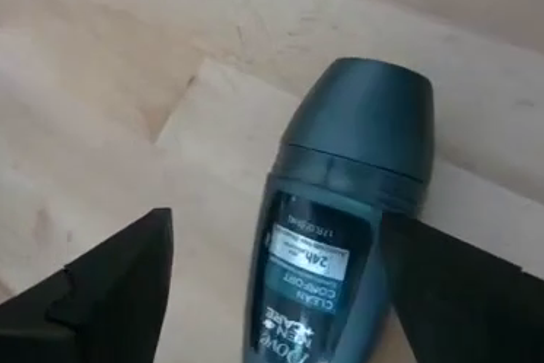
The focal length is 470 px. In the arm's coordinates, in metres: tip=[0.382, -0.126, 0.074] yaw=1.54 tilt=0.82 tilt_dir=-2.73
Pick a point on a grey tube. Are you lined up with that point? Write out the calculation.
Grey tube: pixel (336, 231)
Spot straight below the gripper: (303, 243)
Offset right in the picture ≈ 0.009 m
Offset up in the picture ≈ 0.002 m
Picture right, in the arm's axes = (cos(yaw), sin(yaw)) = (cos(1.54), sin(1.54)) = (0.031, 1.000)
Picture up, in the arm's axes = (-sin(yaw), cos(yaw)) = (-1.000, 0.031)
Move = offset right × picture right + offset up × picture up = 0.009 × (0.031, 1.000) + 0.002 × (-1.000, 0.031) = (-0.002, 0.009) m
Target = tip + move = (0.382, -0.126) + (-0.002, 0.009) = (0.380, -0.117) m
Distance to move = √((-0.002)² + 0.009²) = 0.009 m
Lined up (within 0.02 m)? 0.009 < 0.02, so yes
